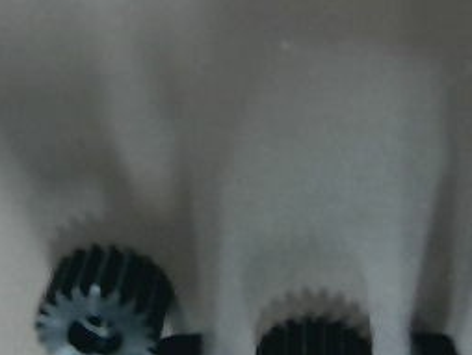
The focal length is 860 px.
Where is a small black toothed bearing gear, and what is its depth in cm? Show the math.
Location: (108, 298)
Endpoints: (47, 291), (160, 329)
Size in pixels = sqrt((160 - 47)^2 + (329 - 291)^2) = 119 px
True size ≈ 2.0 cm
Distance from the camera = focal length * true size / size in pixels = 860 * 2.0 / 119 = 14.5 cm
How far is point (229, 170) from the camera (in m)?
0.14
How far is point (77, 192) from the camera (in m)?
0.14
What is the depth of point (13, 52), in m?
0.13
